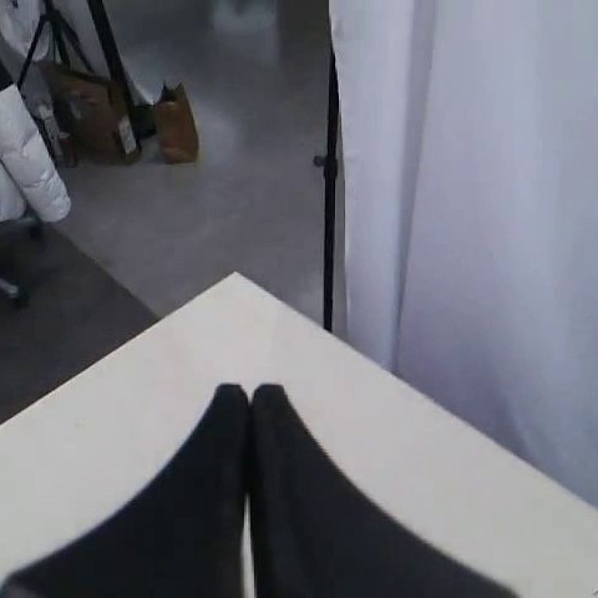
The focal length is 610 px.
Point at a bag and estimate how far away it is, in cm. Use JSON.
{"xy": [177, 131], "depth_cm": 250.8}
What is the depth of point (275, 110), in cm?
285.4
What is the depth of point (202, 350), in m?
0.811
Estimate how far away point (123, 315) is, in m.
1.960
